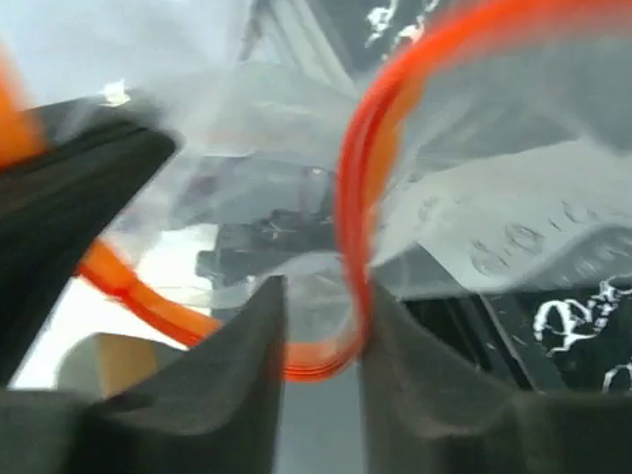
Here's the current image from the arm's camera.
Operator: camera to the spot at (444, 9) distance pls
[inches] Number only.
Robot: 15.3
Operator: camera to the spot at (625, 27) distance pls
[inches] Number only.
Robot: 10.9
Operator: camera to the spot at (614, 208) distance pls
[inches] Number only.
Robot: 11.5
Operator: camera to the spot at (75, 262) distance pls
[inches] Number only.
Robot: 4.9
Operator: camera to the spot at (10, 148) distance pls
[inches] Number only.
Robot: 4.1
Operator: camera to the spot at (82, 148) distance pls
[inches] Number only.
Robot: 4.4
